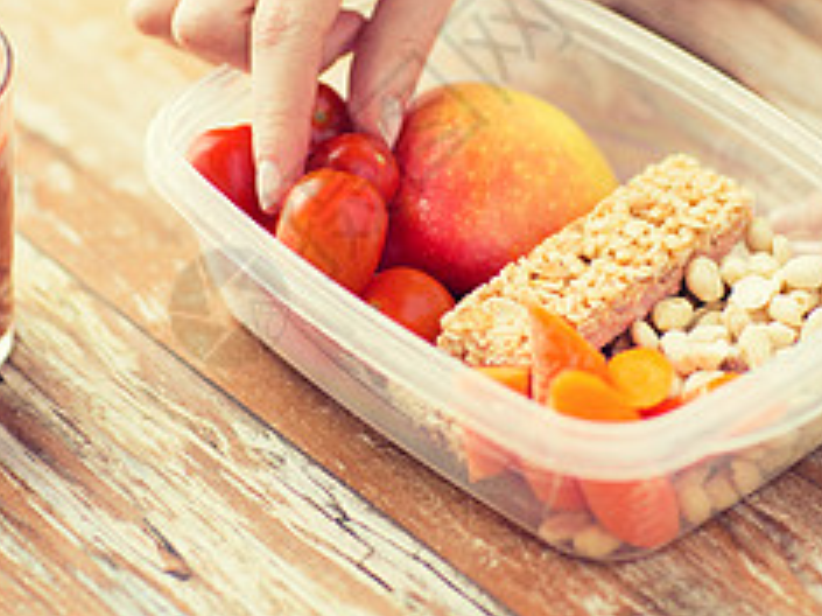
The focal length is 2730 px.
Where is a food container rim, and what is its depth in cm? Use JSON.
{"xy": [505, 407], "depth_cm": 66.0}
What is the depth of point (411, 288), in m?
0.71
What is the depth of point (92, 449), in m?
0.71
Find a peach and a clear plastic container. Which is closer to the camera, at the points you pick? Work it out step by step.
Peach: at (487, 180), depth ≈ 73.6 cm
Clear plastic container: at (512, 428), depth ≈ 66.1 cm
Comparison: 66.1 < 73.6
Closer: clear plastic container
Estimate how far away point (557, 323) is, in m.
0.68
